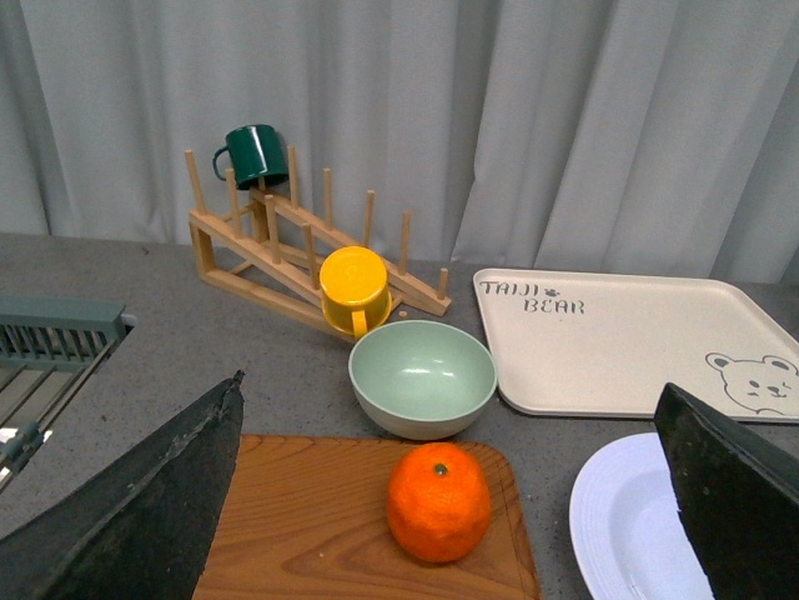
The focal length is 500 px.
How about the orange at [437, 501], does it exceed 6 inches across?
nope
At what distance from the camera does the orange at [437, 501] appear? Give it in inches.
12.6 inches
